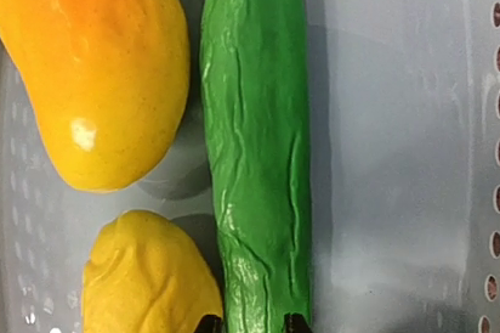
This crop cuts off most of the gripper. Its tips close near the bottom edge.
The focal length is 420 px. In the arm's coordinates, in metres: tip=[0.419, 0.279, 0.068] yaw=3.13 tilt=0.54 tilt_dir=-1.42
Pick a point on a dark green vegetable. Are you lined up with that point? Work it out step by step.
Dark green vegetable: at (254, 26)
Spot straight below the gripper: (258, 311)
Gap right in the picture: about -0.001 m
Gap up in the picture: about 0.080 m
Picture right, in the arm's axes = (cos(yaw), sin(yaw)) = (cos(3.13), sin(3.13)) = (-1.000, 0.012)
Picture up, in the arm's axes = (-sin(yaw), cos(yaw)) = (-0.012, -1.000)
Move = gap right * picture right + gap up * picture up = -0.001 * (-1.000, 0.012) + 0.080 * (-0.012, -1.000) = (0.000, -0.080) m
New position = tip + move = (0.419, 0.279) + (0.000, -0.080) = (0.419, 0.199) m
Length of the move = sqrt(0.000^2 + (-0.080)^2) = 0.080 m
Lined up (within 0.02 m)? 0.080 >= 0.02, so no
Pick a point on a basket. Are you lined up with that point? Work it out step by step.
Basket: at (477, 7)
Spot straight below the gripper: (258, 311)
Gap right in the picture: about 0.079 m
Gap up in the picture: about 0.095 m
Picture right, in the arm's axes = (cos(yaw), sin(yaw)) = (cos(3.13), sin(3.13)) = (-1.000, 0.012)
Picture up, in the arm's axes = (-sin(yaw), cos(yaw)) = (-0.012, -1.000)
Move = gap right * picture right + gap up * picture up = 0.079 * (-1.000, 0.012) + 0.095 * (-0.012, -1.000) = (-0.080, -0.094) m
New position = tip + move = (0.419, 0.279) + (-0.080, -0.094) = (0.339, 0.185) m
Length of the move = sqrt((-0.080)^2 + (-0.094)^2) = 0.123 m
Lined up (within 0.02 m)? 0.123 >= 0.02, so no
